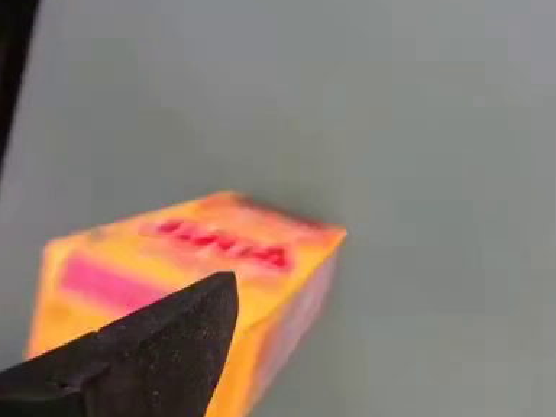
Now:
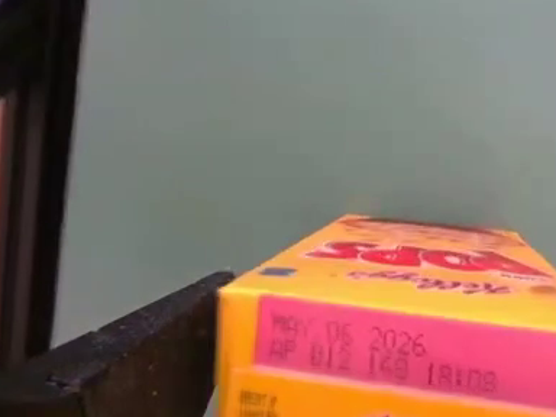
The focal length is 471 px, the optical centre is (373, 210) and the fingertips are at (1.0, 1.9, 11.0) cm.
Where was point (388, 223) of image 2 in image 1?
[248, 207]
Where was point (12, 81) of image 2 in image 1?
out of view
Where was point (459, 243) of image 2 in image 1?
[273, 235]
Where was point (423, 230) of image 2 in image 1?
[264, 218]
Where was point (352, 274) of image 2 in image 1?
[144, 248]
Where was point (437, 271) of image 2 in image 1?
[207, 257]
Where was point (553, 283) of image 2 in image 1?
[279, 278]
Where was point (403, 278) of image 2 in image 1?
[175, 258]
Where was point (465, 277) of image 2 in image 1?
[220, 264]
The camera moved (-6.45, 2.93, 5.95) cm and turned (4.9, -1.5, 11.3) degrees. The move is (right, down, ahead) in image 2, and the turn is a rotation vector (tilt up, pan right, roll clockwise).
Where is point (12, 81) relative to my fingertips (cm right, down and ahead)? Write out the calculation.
Match in image 1: out of view, so can't triangulate
Depth ≈ 19.8 cm
Right of the camera ≈ -15.4 cm
Down from the camera ≈ -5.5 cm
Offset = (right, down, depth) − fingertips = (-15.4, -5.5, 19.8) − (1.0, 1.9, 11.0) = (-16.4, -7.4, 8.8) cm
Between the fingers? no
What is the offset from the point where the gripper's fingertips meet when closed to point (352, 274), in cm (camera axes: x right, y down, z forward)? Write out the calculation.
Match in image 1: (144, 248)
Lens distortion: small
Corrected for the turn = (144, 248) rotated by (-4.9, 1.5, -11.3) degrees = (172, 331)
Disparity in x = 172 − 352 = -180 px
Pixels from centre = 172 − 373 = -201 px
Depth = (focal length × move right − pixels from centre × move ahead) / disparity = (471 × (-6.45) − (-201) × 5.95) / (-180) = (-3037.95 − (-1195.95)) / (-180) = -1842 / (-180) = 10.2 cm
Right of the camera = (x − centre x) × depth / focal length = (352 − 373) × 10.2 / 471 = -0.5 cm
Down from the camera = (y − centre y) × depth / focal length = (274 − 210) × 10.2 / 471 = 1.4 cm
Offset = (right, down, depth) − fingertips = (-0.5, 1.4, 10.2) − (1.0, 1.9, 11.0) = (-1.5, -0.5, -0.8) cm
Between the fingers? yes
